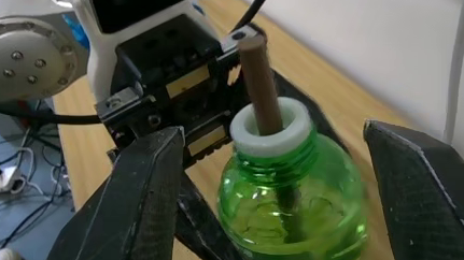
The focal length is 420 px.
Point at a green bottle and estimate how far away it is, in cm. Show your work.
Location: (291, 192)
Edge pixels: (229, 235), (350, 159)
Apparent span = √((350 - 229)² + (235 - 159)²) = 143 px
Physical span ≈ 4.2 cm
Depth = focal length · physical span / apparent span = 420 · 4.2 / 143 = 12.3 cm
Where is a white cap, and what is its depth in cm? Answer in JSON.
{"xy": [277, 144], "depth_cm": 10.7}
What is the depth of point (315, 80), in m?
0.473
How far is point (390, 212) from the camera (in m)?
0.096
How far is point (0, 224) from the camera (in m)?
1.316
